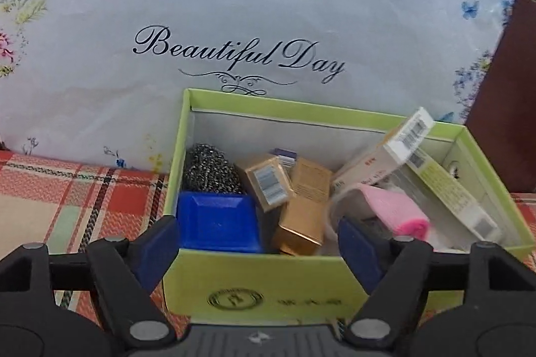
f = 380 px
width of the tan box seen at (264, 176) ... 1.1 inches.
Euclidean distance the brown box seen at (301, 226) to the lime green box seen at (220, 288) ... 2.7 inches.
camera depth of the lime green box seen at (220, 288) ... 8.4 inches.
